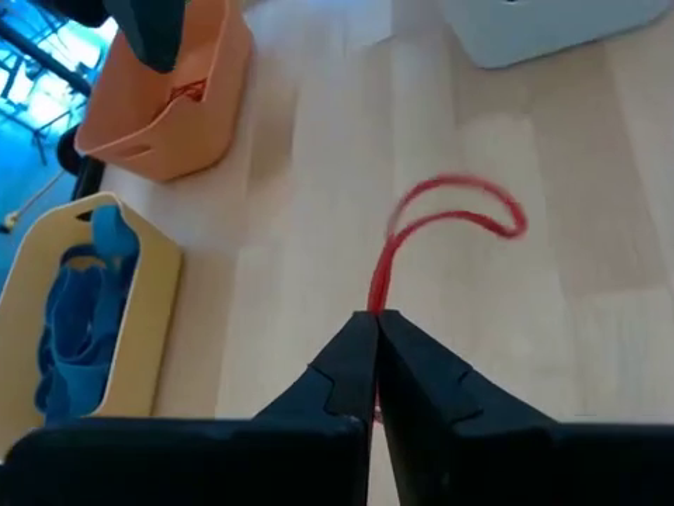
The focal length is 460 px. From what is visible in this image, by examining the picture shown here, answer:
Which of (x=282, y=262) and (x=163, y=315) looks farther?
(x=163, y=315)

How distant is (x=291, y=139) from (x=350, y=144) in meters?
0.064

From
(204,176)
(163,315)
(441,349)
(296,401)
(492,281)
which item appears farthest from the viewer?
(204,176)

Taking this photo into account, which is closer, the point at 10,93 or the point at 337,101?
the point at 337,101

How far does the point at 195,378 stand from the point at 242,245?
0.111 metres

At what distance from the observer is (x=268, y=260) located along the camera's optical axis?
354mm

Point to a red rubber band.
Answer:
(379, 276)

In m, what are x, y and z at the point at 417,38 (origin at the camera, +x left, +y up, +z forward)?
(-0.065, 0.172, 0.367)

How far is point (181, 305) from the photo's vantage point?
0.385m

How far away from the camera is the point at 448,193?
297 millimetres

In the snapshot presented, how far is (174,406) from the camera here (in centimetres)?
34.4

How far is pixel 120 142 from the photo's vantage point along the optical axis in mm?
391

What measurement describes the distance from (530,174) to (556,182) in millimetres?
16

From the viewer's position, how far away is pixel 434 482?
0.207ft

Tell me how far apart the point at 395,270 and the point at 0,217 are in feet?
11.784

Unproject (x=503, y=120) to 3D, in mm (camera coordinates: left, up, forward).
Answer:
(-108, 86, 298)

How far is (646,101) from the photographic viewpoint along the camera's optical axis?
10.07 inches

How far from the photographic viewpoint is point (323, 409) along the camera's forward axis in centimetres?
6.1
